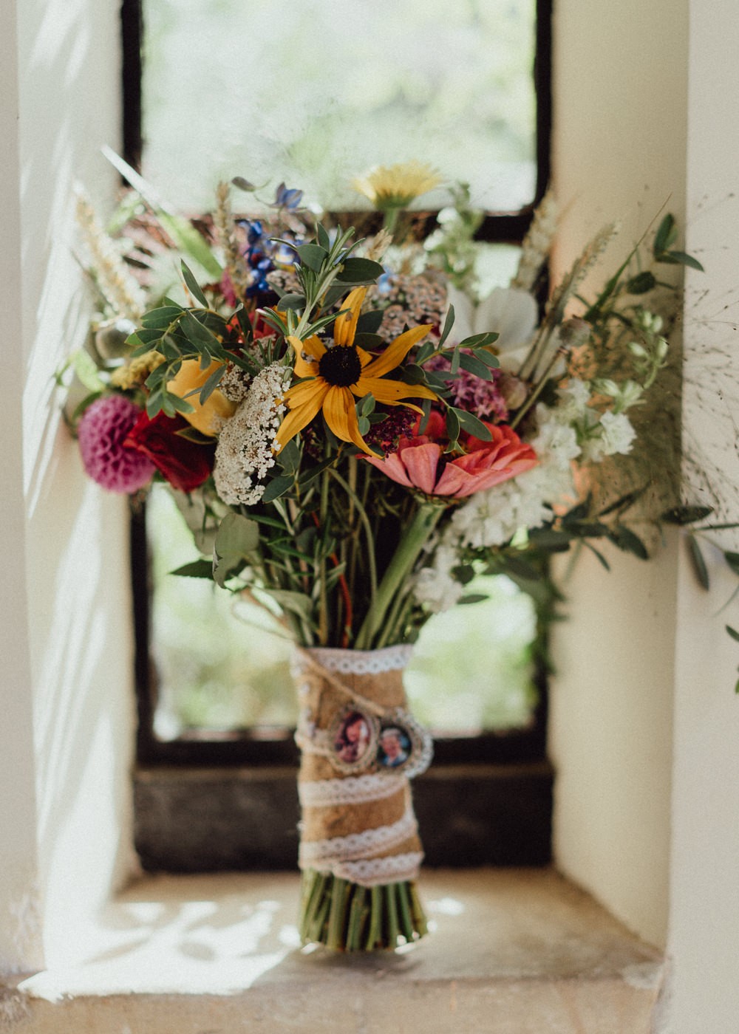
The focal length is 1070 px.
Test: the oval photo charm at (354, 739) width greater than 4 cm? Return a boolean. False
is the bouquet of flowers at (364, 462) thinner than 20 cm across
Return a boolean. False
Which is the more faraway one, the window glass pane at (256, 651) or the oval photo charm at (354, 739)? The farther one is the window glass pane.
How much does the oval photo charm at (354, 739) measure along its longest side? close to 3.6 cm
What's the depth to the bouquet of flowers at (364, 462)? That's 57.7 cm.
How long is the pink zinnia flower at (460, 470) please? 8.0 cm or so.
